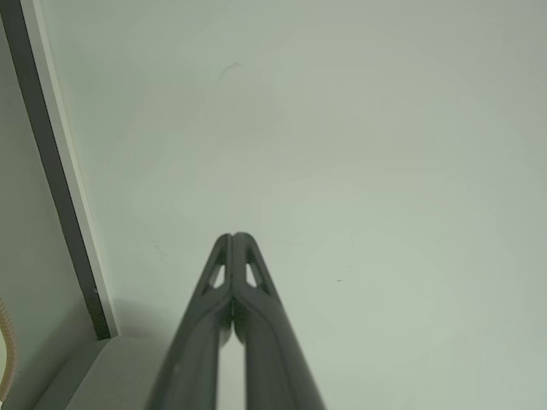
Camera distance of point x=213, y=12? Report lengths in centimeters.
about 50.2 centimeters
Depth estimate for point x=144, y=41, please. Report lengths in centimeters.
about 52.6 centimeters
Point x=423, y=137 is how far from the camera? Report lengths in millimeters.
about 510 millimeters
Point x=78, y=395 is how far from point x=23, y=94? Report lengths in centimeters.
about 54.9 centimeters
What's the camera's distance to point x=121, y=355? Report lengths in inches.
about 25.0 inches
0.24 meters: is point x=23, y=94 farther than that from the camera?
yes
